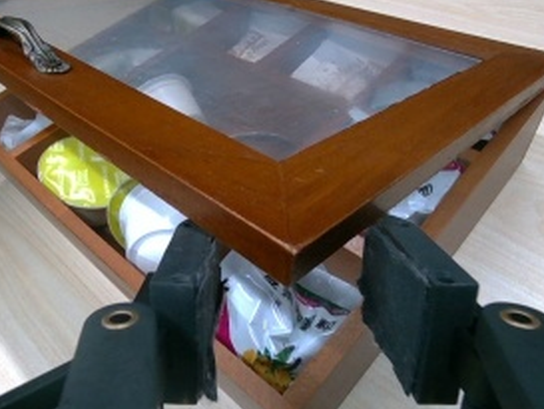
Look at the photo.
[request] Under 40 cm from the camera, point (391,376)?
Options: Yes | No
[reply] Yes
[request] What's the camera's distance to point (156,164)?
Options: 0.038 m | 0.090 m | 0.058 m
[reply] 0.090 m
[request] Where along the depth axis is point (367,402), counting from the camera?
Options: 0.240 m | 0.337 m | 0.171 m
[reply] 0.171 m
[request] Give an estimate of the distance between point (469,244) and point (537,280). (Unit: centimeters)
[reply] 3.2 cm
